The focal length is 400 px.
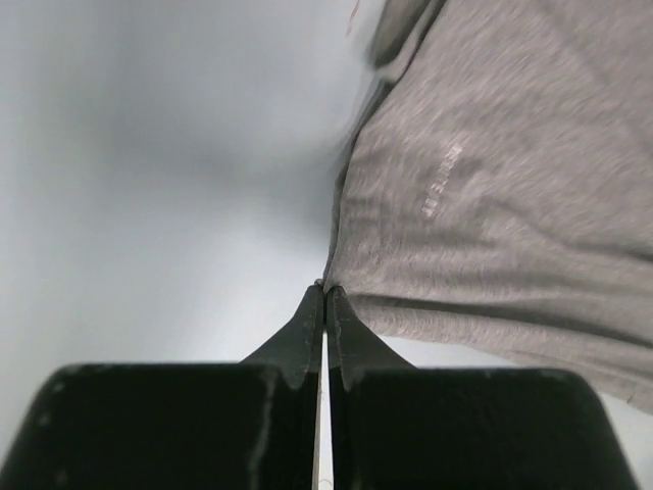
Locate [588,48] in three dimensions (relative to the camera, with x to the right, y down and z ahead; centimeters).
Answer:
(11.6, -8.6, 17.7)

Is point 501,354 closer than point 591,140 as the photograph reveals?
No

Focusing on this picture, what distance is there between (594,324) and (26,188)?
33.3 centimetres

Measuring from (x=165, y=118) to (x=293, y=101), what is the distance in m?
0.05

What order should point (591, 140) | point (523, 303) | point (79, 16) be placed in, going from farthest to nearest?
point (523, 303) → point (591, 140) → point (79, 16)

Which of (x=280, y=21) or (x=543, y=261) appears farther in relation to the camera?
(x=543, y=261)

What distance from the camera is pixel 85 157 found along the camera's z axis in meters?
0.15

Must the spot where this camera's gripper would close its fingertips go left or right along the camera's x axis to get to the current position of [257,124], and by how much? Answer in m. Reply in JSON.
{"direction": "left", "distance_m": 0.029}

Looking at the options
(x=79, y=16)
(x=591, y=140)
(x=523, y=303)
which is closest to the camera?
(x=79, y=16)

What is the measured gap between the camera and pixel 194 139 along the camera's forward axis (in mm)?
161

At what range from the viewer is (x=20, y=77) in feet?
0.45

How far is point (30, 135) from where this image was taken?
14.6cm

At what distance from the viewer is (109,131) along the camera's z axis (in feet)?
0.50

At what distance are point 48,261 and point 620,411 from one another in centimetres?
42.6

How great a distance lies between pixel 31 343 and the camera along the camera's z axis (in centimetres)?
18.2

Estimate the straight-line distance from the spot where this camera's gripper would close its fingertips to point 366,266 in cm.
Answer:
5.8

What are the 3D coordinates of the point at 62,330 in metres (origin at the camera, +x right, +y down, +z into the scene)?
(-0.127, 0.043, 0.183)

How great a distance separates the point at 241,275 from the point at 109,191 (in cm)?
6.8

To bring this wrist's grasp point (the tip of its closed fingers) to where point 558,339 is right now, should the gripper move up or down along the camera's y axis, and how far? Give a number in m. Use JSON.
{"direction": "down", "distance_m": 0.050}

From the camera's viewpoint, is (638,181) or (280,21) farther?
(638,181)

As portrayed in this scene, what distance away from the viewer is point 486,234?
21.0cm

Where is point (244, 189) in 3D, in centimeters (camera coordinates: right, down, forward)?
(-3.8, -2.3, 17.4)

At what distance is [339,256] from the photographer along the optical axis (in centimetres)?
19.9

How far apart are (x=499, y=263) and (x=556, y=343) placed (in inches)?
3.68

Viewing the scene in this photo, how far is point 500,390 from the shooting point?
32 mm

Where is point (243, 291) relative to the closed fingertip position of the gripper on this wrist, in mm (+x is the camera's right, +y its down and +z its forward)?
(-42, 7, 47)

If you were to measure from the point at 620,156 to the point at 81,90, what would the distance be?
10.08 inches
